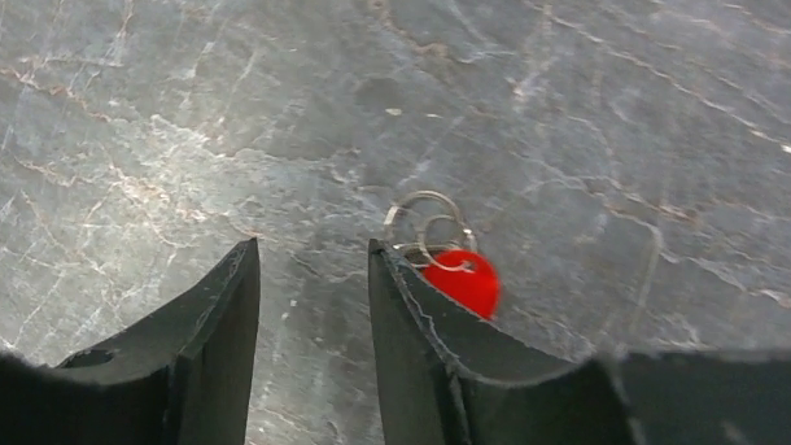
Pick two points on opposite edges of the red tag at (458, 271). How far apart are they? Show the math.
Actual span ≈ 2.2 cm
Endpoints: (435, 256), (498, 298)
Apparent span = √((498 - 435)² + (298 - 256)²) = 76 px
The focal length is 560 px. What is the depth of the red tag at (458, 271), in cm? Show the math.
Depth = focal length × actual span / apparent span = 560 × 2.2 / 76 = 16.2 cm
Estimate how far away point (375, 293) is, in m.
0.129
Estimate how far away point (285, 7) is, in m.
0.178
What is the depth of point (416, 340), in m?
0.083
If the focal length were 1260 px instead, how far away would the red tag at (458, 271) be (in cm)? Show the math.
Depth = focal length × actual span / apparent span = 1260 × 2.2 / 76 = 36.5 cm
